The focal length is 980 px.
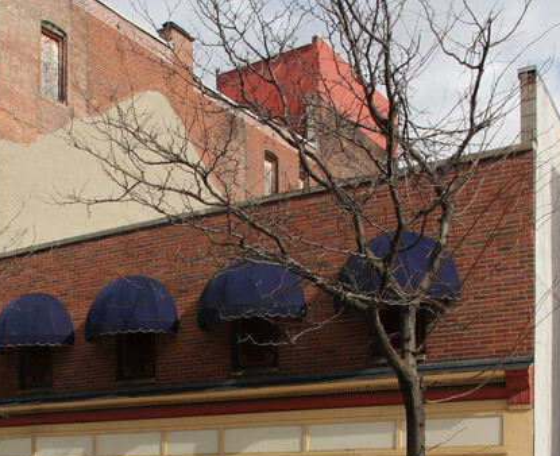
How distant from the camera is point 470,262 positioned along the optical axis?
1459 centimetres

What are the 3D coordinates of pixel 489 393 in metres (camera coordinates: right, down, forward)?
(2.84, 2.29, 14.06)

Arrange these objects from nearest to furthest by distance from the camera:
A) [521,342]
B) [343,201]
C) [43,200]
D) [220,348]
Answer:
[343,201]
[521,342]
[220,348]
[43,200]

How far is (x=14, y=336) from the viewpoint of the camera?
17452 mm

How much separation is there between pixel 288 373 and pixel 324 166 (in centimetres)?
514

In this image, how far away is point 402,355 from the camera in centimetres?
1159

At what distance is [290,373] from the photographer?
1574cm

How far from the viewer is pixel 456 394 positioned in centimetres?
1424

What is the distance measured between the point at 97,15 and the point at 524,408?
16.2m

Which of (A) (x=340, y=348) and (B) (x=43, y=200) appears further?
(B) (x=43, y=200)

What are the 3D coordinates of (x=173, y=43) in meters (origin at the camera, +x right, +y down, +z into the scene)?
(-3.21, -5.52, 29.44)

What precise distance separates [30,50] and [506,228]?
12821 mm

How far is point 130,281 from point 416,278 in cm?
522

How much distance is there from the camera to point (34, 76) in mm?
22532

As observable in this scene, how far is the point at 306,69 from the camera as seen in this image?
12996mm

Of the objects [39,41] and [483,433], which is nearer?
[483,433]

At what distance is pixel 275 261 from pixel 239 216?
0.70 metres

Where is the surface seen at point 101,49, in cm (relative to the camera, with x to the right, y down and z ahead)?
(-465, -469, 2542)

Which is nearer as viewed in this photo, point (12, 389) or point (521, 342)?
point (521, 342)

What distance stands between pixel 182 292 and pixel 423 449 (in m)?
6.94

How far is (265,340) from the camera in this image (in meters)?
16.0

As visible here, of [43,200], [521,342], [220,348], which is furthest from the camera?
[43,200]

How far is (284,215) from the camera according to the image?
15753 millimetres
